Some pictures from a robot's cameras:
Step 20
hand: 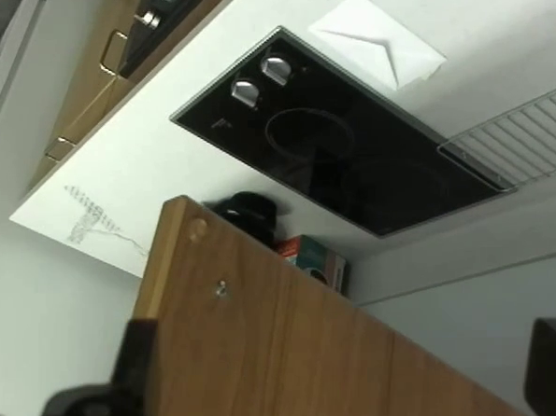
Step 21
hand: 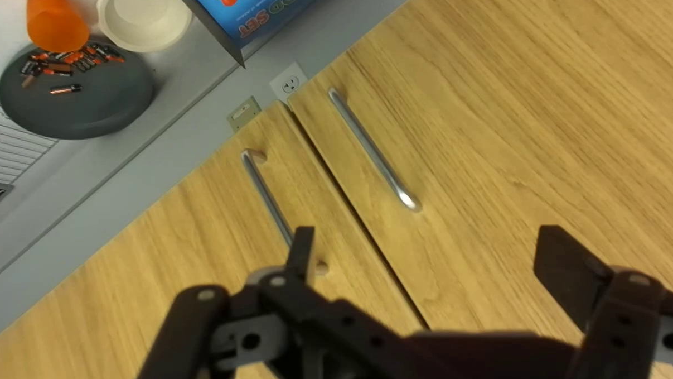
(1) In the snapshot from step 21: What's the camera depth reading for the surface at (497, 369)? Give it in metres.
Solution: 0.08
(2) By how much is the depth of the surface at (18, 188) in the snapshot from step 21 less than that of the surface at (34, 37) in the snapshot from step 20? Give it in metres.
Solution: 1.10
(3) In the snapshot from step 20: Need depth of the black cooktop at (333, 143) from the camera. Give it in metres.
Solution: 1.15
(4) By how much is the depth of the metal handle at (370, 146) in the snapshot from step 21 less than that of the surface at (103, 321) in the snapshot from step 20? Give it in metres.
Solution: 1.54
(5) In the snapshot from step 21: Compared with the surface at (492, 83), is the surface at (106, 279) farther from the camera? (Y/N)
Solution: Y
